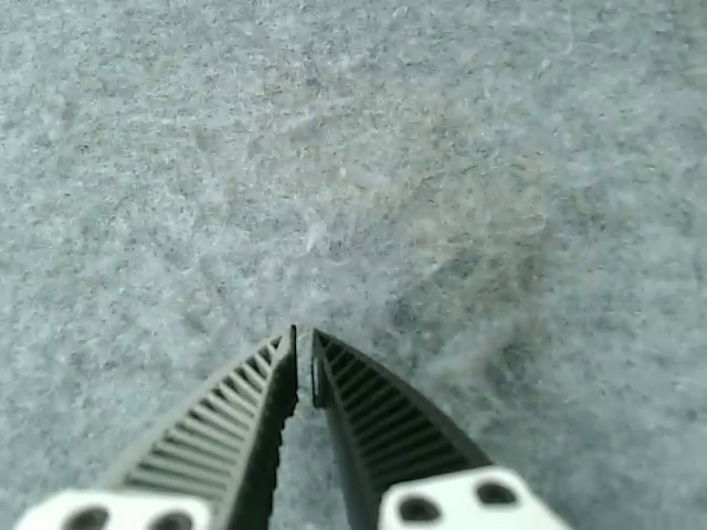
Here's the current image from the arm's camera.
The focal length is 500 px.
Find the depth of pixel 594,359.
About 0.144m.
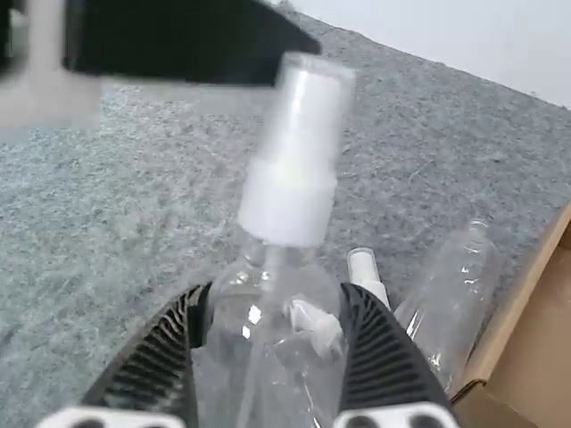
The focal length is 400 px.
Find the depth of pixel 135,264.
About 0.248m.
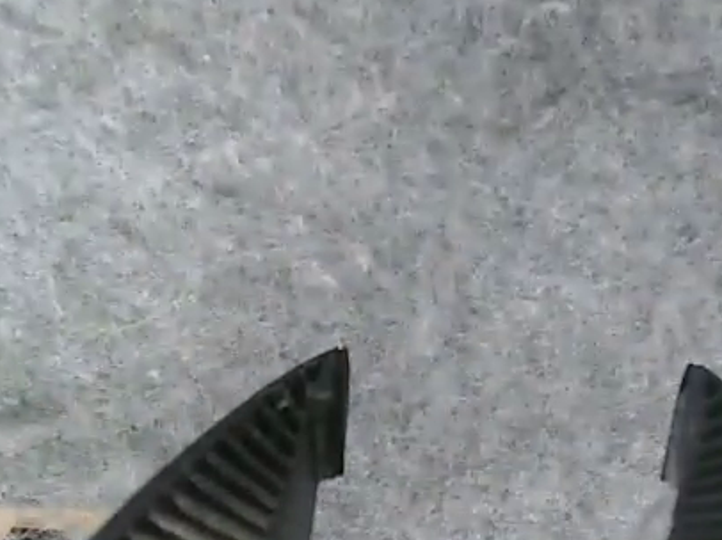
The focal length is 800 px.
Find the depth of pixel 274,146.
About 0.178m.
